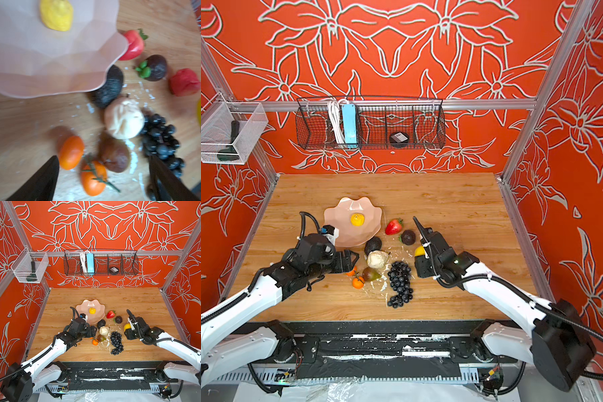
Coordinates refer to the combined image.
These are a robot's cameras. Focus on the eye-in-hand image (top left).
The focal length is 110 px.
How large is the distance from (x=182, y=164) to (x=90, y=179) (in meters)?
0.19

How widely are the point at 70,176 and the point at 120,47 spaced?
0.22 meters

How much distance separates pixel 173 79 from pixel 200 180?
0.28 m

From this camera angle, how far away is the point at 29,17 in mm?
192

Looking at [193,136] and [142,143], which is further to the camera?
[193,136]

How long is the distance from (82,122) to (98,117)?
0.03m

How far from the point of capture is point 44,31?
0.655 feet

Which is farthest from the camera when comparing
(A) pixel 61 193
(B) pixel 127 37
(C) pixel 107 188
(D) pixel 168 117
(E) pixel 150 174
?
(D) pixel 168 117

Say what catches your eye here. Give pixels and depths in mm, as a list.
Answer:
- brown-green fruit (114, 157): 173 mm

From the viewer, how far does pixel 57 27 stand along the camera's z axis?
0.650 feet

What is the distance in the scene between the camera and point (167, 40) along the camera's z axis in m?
0.39

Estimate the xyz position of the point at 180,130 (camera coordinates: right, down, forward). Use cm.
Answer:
(23.3, 8.1, 32.4)

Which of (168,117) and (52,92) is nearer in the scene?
(52,92)

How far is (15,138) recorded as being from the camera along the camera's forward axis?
0.16m

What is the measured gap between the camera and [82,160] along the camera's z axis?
196 mm

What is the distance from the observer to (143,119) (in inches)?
7.46

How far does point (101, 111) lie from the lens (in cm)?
22.8

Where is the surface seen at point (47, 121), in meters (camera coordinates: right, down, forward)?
(-0.085, 0.031, 0.184)
